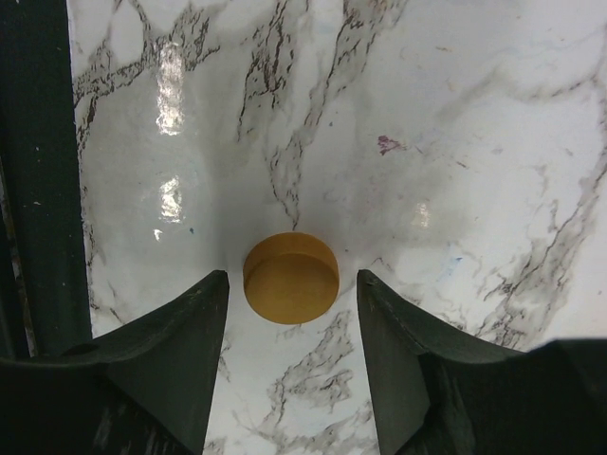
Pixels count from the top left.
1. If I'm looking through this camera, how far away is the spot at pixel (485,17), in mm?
118
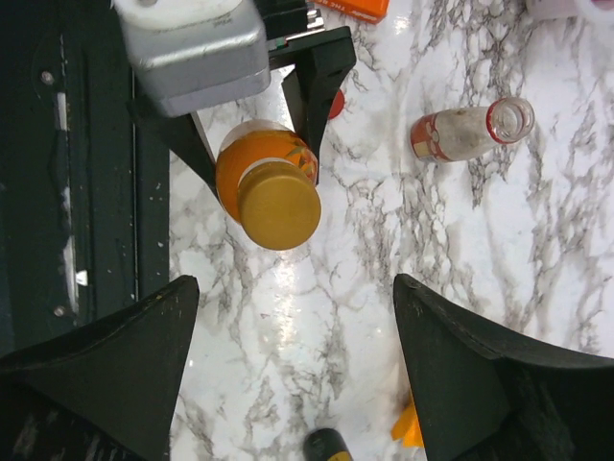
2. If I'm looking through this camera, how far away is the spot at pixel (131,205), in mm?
408
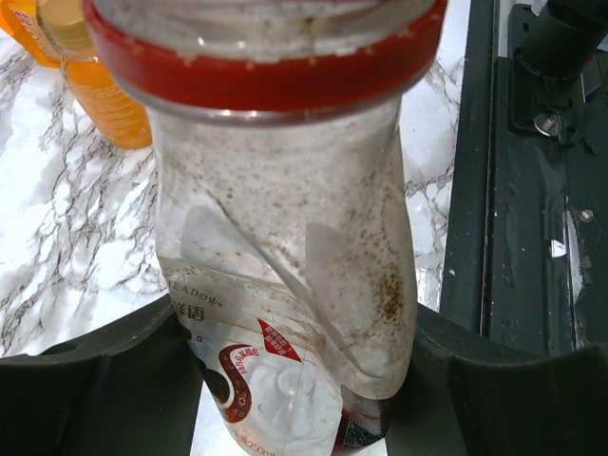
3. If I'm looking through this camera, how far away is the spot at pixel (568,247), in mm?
304
